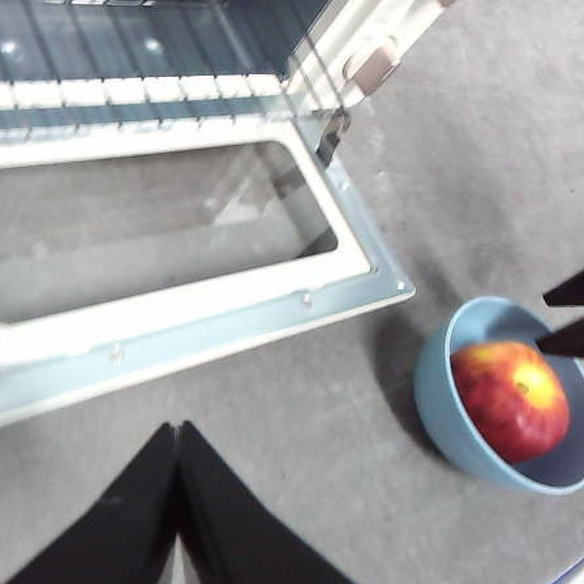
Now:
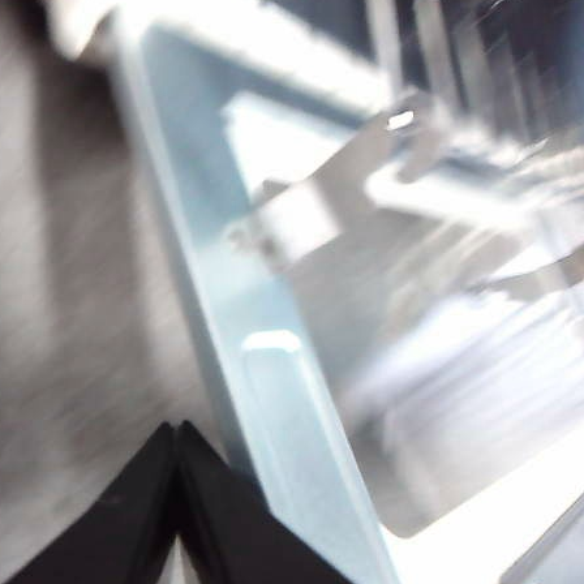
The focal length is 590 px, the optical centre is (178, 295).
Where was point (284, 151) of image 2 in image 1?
[59, 143]
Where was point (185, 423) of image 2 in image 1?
on the gripper
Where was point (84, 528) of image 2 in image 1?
on the gripper
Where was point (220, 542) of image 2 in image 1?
on the gripper
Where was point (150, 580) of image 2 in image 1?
on the gripper
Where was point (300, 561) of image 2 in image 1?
on the gripper
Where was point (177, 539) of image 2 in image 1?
on the gripper
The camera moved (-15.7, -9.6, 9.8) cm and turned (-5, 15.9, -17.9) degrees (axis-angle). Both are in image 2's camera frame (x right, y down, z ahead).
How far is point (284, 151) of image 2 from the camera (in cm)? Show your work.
In image 1: (59, 143)
Lens distortion: small
Without the rotation = (59, 143) rotated by (5, -15.9, 17.9) degrees = (-60, 10)
Disparity in x = -60 − 284 = -344 px
Pixels from centre = -60 − 178 = -238 px
Depth = (focal length × move right − pixels from centre × move ahead) ÷ disparity = (590 × (-15.7) − (-238) × 9.8) ÷ (-344) = (-9263 − (-2332.4)) ÷ (-344) = -6930.6 ÷ (-344) = 20.1 cm
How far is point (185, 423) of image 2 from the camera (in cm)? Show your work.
In image 1: it moves with the camera, so can't triangulate
Depth by eye ≈ 11.9 cm
